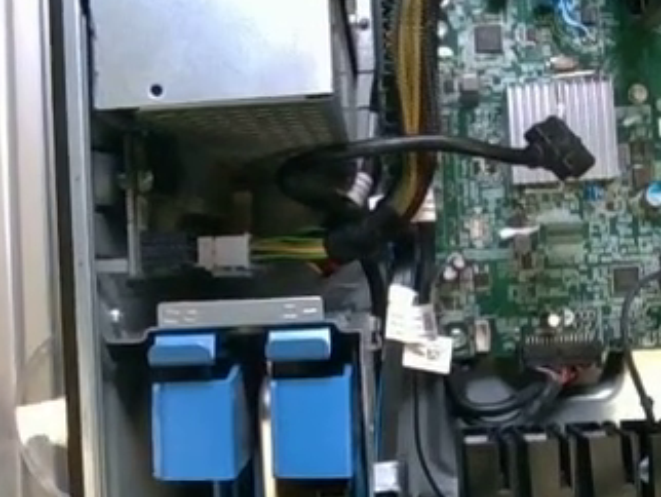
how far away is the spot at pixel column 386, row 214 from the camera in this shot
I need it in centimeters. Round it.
About 28 centimeters.
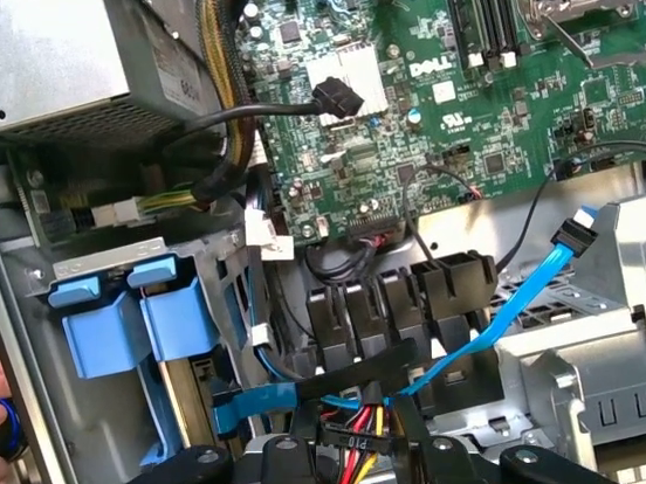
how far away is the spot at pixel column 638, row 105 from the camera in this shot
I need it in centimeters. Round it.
About 30 centimeters.
